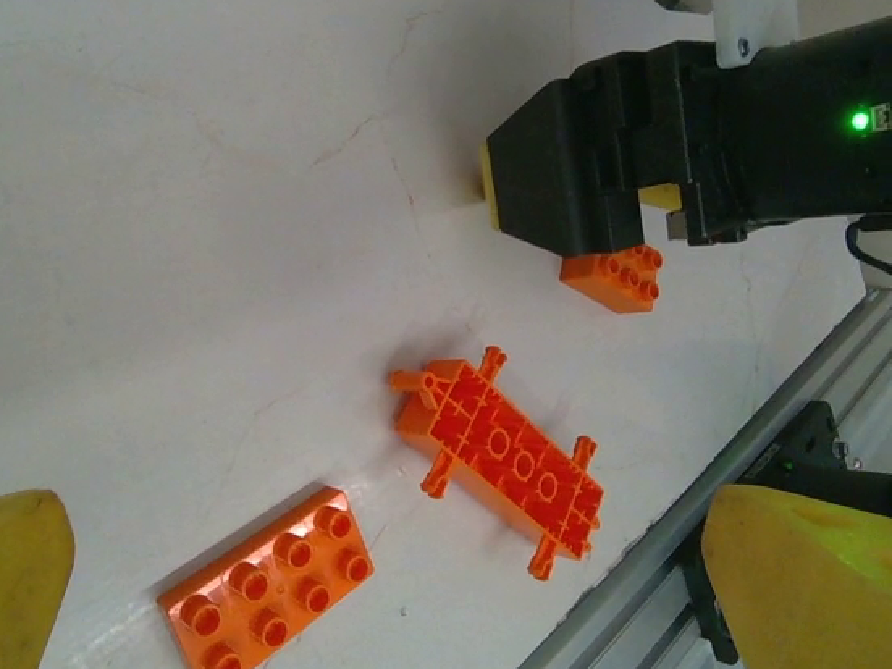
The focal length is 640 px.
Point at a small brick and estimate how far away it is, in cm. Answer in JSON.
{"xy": [613, 275], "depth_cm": 28.6}
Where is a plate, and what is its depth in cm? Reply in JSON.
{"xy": [270, 579], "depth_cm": 18.8}
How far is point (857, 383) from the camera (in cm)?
49.4
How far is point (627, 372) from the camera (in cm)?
32.2
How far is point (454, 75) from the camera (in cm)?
27.4
